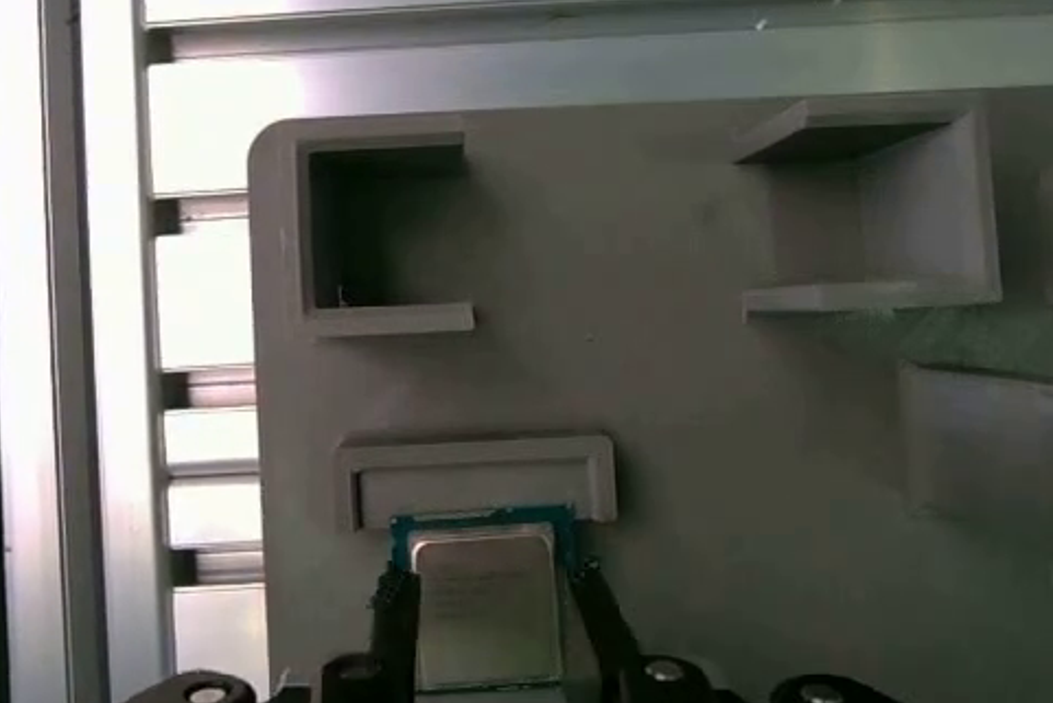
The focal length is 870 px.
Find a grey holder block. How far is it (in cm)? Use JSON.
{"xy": [878, 178], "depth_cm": 18.1}
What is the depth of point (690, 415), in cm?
19.0
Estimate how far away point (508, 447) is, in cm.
17.9
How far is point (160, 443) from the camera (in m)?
0.198
